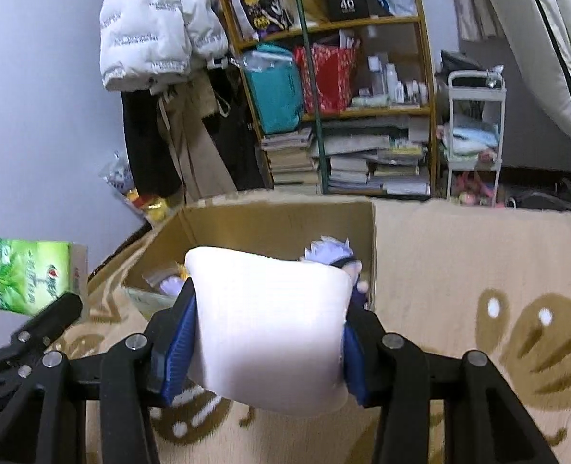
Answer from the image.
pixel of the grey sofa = Grey sofa not found
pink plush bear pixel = Not in the image
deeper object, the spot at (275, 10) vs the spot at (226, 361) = The spot at (275, 10)
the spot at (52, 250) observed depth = 14.2 cm
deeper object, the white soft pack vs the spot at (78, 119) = The spot at (78, 119)
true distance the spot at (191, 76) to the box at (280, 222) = 95.3 cm
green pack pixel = (32, 277)
